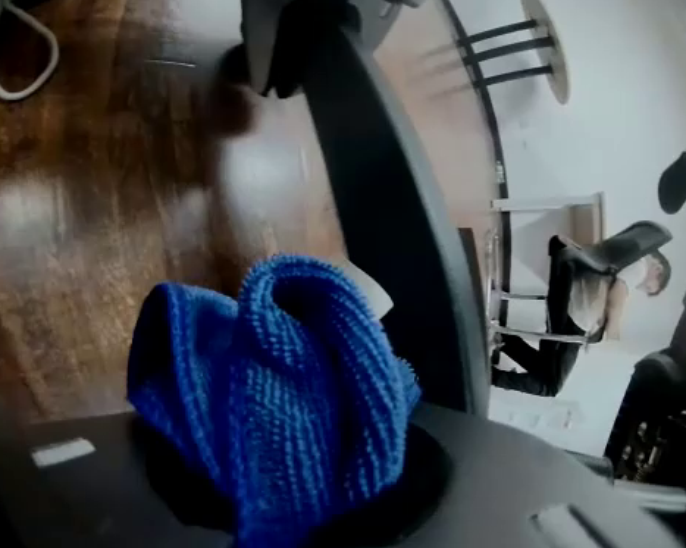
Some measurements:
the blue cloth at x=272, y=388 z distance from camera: 65 mm
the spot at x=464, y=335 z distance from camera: 86 mm
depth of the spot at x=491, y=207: 1370 mm
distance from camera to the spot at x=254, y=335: 69 mm
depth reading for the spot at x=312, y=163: 213 mm
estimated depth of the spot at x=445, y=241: 87 mm
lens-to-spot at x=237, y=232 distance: 160 mm
